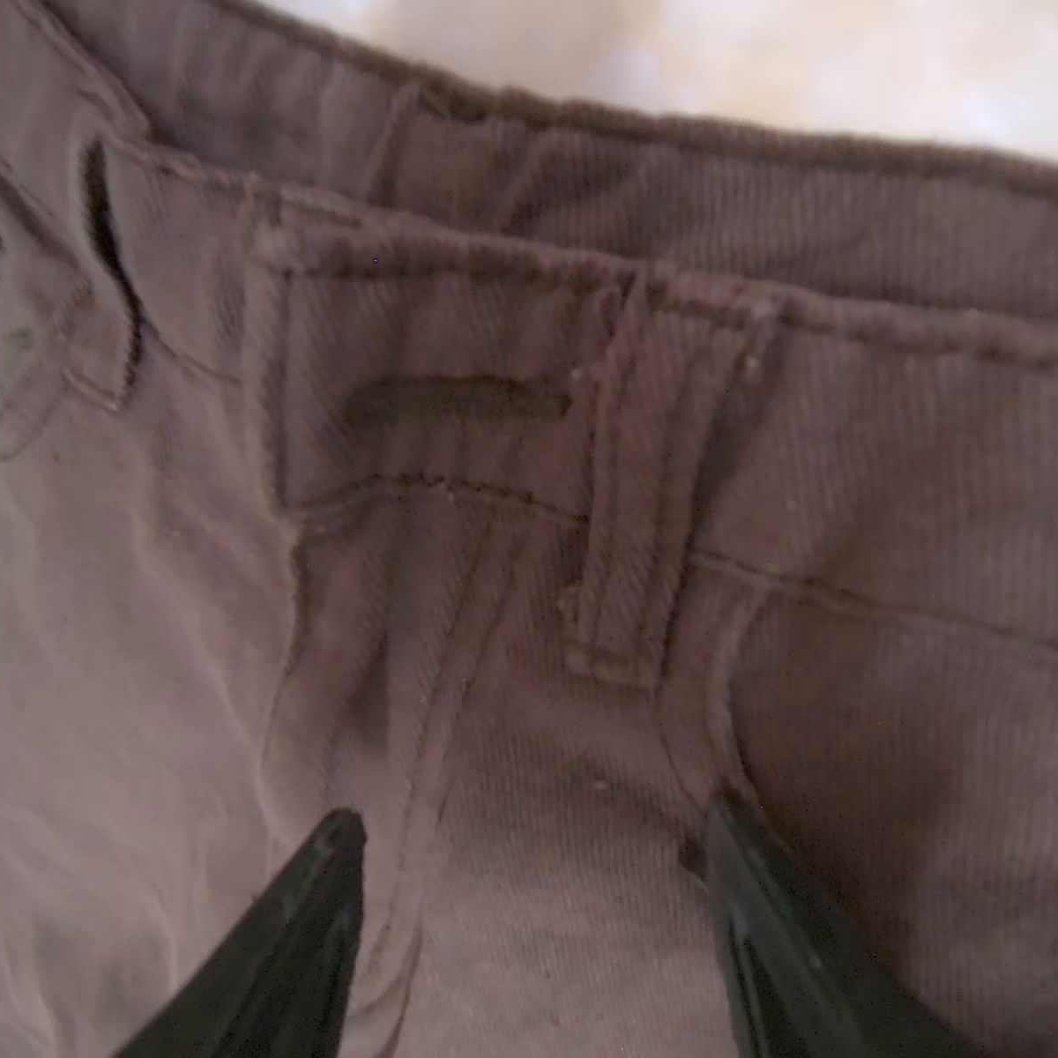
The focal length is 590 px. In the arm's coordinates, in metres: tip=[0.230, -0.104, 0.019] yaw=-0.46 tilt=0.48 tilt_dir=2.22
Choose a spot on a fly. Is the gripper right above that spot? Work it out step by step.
Fly: pixel (458, 686)
Going straight down, the gripper lands at: (548, 829)
Offset right in the picture ≈ -0.018 m
Offset up in the picture ≈ 0.021 m
Picture right, in the arm's axes = (cos(yaw), sin(yaw)) = (cos(-0.46), sin(-0.46)) = (0.896, -0.444)
Picture up, in the arm's axes = (-sin(yaw), cos(yaw)) = (0.444, 0.896)
Move = offset right × picture right + offset up × picture up = -0.018 × (0.896, -0.444) + 0.021 × (0.444, 0.896) = (-0.007, 0.027) m
Target = tip + move = (0.230, -0.104) + (-0.007, 0.027) = (0.223, -0.077) m
Distance to move = √((-0.007)² + 0.027²) = 0.028 m
Lined up (within 0.02 m)? 0.028 ≥ 0.02, so no
